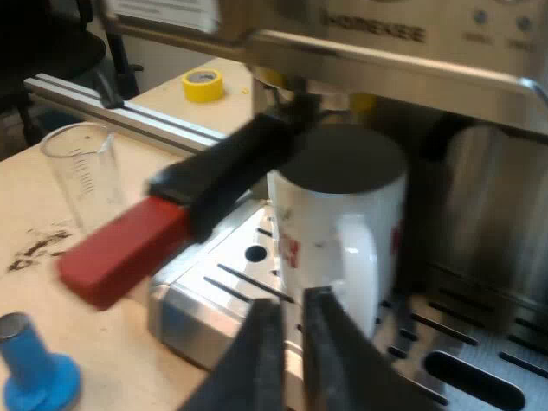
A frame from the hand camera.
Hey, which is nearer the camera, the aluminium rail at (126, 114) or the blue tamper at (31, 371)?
The blue tamper
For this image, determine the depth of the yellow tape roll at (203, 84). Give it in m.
~0.722 m
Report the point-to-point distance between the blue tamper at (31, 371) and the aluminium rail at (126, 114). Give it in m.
~0.383 m
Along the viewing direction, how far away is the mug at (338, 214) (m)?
~0.286 m
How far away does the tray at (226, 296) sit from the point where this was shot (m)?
~0.357 m
